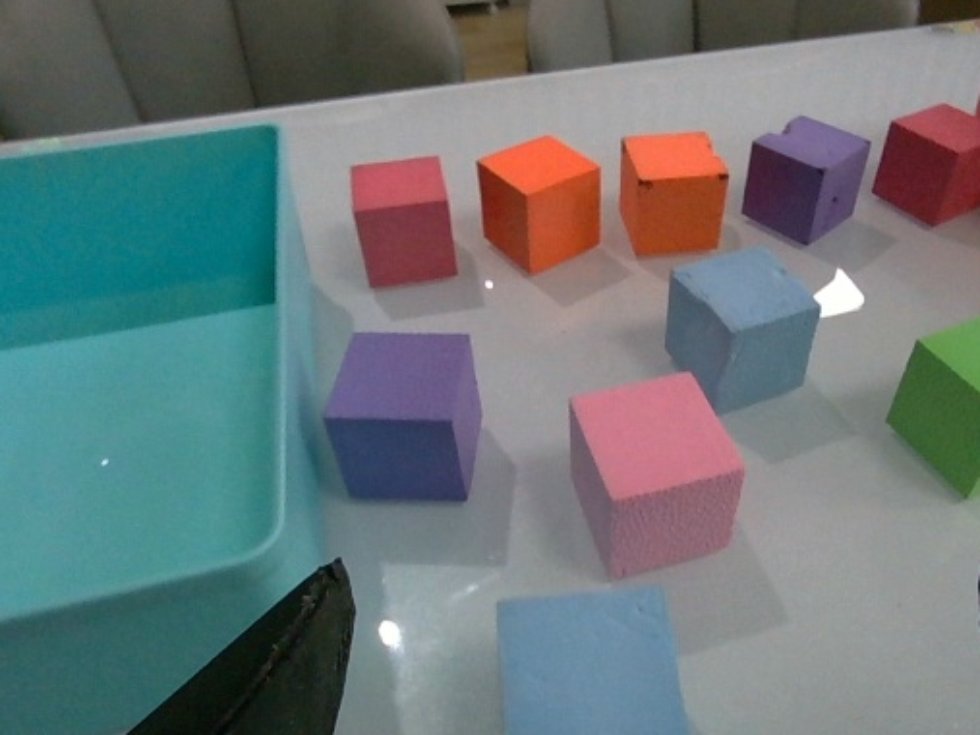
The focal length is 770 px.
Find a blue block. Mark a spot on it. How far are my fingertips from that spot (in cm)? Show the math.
Where the fingertips would meet: at (641, 552), depth ~ 10.2 cm
Blue block: at (598, 732), depth ~ 24.1 cm
Forward = object depth - fingertip depth = 24.1 - 10.2 = 13.9 cm
Right of the fingertips ~ -0.1 cm
Down from the fingertips ~ 8.6 cm
Total distance = sqrt(forward**2 + right**2 + down**2) = sqrt(13.9**2 + (-0.1)**2 + 8.6**2) = 16.3 cm
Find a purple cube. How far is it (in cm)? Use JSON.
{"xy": [404, 416], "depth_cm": 33.9}
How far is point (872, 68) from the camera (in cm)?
76.8
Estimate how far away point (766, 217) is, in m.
0.55
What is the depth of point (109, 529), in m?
0.37
